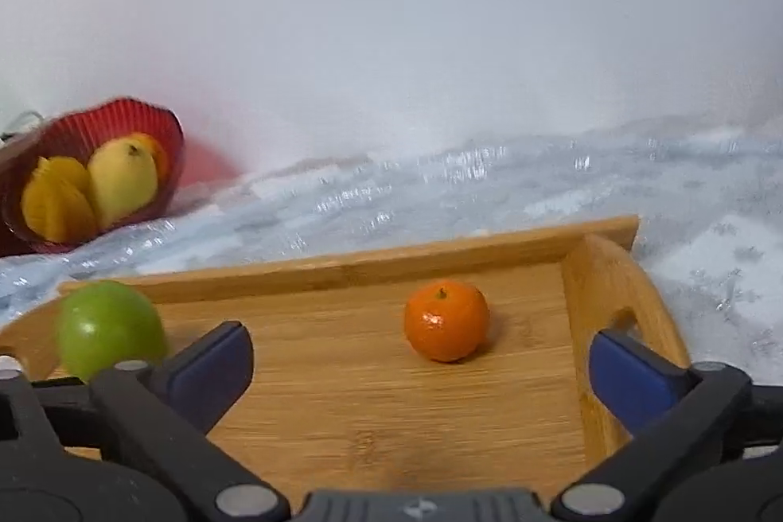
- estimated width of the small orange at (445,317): 4 centimeters
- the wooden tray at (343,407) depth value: 24 centimeters
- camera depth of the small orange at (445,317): 25 centimeters
